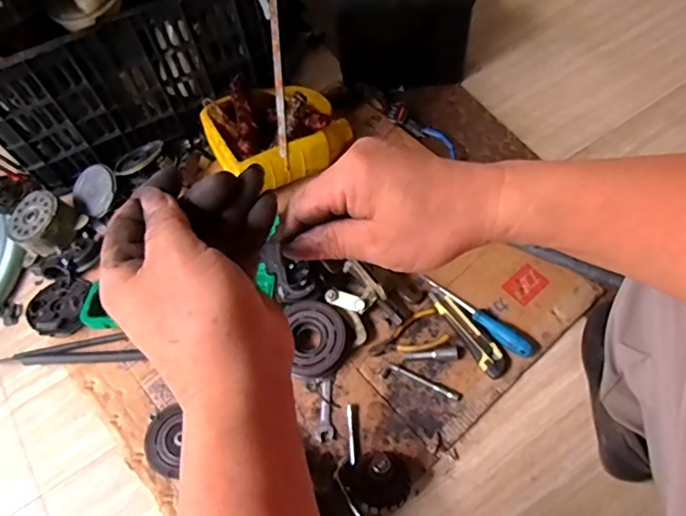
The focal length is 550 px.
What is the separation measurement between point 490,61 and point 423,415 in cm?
74.7

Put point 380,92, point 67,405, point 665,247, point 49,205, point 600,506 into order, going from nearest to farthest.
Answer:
point 665,247 → point 600,506 → point 67,405 → point 49,205 → point 380,92

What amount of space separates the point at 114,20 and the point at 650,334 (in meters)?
0.812

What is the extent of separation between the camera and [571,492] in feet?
2.371

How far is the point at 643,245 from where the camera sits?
28.9cm

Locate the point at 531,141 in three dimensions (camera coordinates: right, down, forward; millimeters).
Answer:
(346, -213, 1001)

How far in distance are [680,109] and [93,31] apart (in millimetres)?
1021

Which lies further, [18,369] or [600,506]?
[18,369]

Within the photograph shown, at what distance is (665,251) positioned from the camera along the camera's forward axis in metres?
0.287

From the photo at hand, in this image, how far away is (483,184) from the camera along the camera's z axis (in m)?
0.289

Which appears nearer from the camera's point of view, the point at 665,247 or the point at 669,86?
the point at 665,247

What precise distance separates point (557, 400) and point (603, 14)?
0.826 meters

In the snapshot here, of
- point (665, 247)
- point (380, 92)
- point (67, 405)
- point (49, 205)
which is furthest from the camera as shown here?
point (380, 92)

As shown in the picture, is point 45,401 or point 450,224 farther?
point 45,401

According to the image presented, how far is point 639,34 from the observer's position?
3.625 ft

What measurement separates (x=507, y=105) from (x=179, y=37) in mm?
596

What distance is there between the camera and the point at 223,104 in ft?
3.126

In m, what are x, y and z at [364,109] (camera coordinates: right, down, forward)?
(0.042, -0.286, 1.056)

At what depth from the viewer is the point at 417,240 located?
29.3cm

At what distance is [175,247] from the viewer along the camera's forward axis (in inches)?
9.82

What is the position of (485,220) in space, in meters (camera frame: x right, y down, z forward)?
(0.075, -0.020, 0.289)

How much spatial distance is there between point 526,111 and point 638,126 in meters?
0.205

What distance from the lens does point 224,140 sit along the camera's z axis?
91.3 centimetres
